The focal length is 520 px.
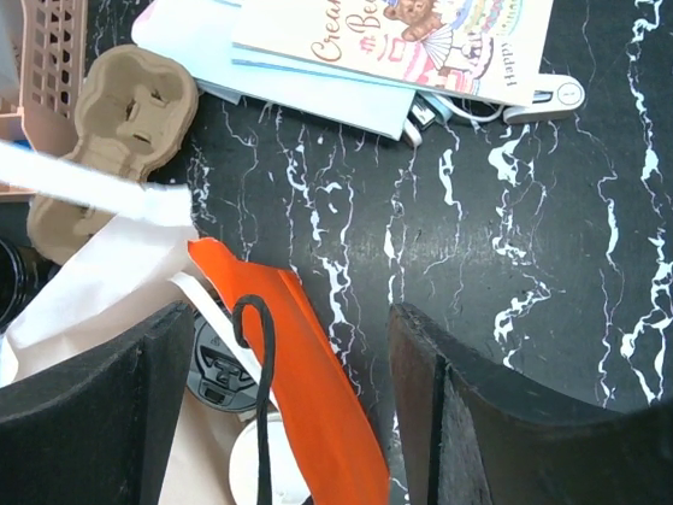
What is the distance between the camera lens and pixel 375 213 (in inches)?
19.67

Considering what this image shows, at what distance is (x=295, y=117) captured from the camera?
515 millimetres

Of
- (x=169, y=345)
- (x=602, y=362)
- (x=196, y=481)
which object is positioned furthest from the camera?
(x=602, y=362)

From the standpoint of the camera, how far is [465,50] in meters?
0.46

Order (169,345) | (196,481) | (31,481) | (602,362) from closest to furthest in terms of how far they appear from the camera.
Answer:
(31,481) → (169,345) → (196,481) → (602,362)

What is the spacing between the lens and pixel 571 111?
1.532ft

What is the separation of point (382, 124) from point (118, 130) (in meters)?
0.26

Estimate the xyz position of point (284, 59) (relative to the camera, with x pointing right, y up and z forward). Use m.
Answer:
(-0.047, 0.174, 0.469)

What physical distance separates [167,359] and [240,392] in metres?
0.28

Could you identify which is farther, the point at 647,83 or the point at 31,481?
the point at 647,83

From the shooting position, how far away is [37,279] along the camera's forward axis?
17.86 inches

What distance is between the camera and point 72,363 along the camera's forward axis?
0.10 metres

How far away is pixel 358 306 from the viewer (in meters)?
0.49

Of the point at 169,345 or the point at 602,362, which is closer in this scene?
the point at 169,345

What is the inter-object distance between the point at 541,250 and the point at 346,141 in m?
0.21

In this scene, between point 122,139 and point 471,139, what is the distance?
13.02 inches

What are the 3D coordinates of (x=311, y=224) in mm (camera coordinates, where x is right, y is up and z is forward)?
(-25, 27, 505)

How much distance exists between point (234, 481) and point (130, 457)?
12.76 inches

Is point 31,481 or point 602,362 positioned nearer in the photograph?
point 31,481

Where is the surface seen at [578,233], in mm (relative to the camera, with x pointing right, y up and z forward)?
(217, 17, 478)

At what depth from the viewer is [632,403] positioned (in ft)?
1.52

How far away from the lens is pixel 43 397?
0.08 m

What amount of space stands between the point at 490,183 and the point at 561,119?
8.7 cm
